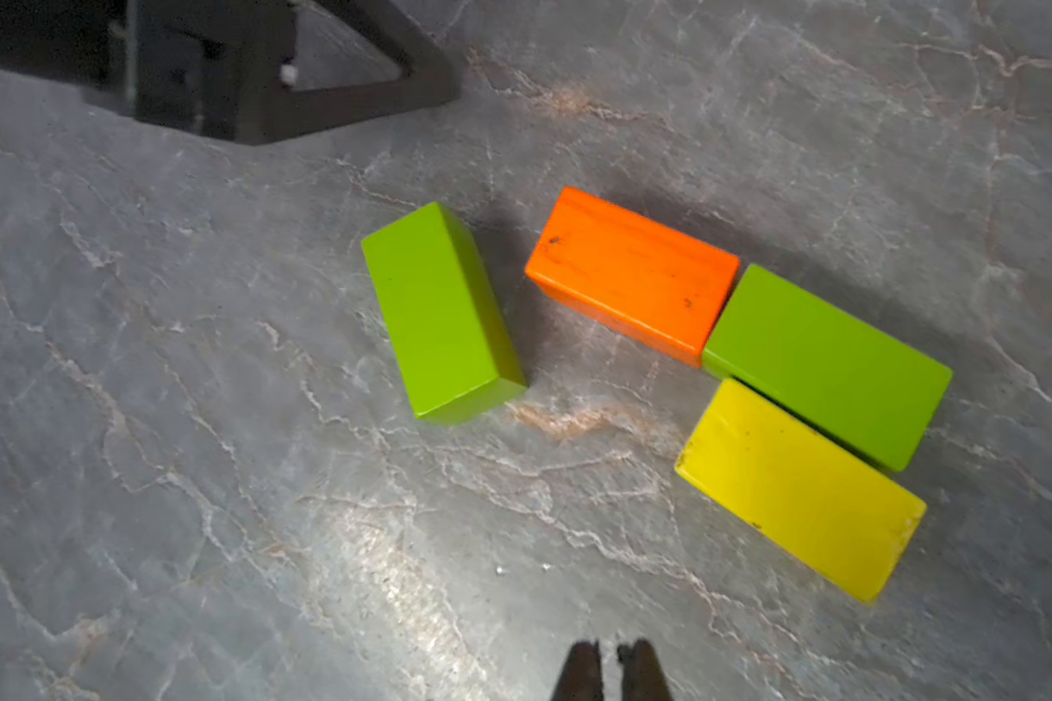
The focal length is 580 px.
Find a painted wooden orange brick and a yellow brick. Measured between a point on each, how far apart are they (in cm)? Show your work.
Painted wooden orange brick: pixel (625, 269), depth: about 17.5 cm
Yellow brick: pixel (757, 460), depth: about 15.8 cm
Offset in the image plane: about 6.2 cm
Depth offset = 17.5 - 15.8 = 1.7 cm
Straight-line distance = sqrt(offset in the image plane^2 + depth offset^2) = sqrt(6.2^2 + 1.7^2) = 6.4 cm
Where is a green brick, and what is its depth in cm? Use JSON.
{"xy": [458, 362], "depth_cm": 17.8}
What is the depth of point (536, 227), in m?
0.214
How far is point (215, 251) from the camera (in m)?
0.238
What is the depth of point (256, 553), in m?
0.211
